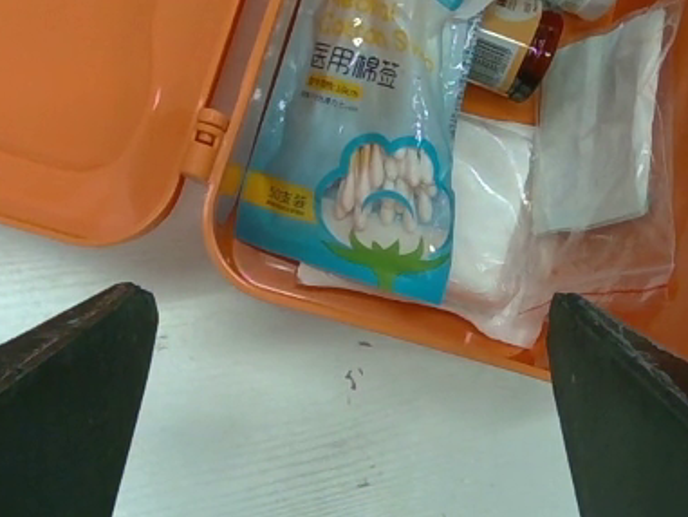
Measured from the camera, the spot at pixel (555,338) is 143 millimetres away.
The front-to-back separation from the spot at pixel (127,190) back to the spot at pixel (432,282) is 89 millimetres.
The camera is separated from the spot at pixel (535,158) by 339 millimetres.
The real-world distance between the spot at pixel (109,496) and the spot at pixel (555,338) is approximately 82 millimetres.
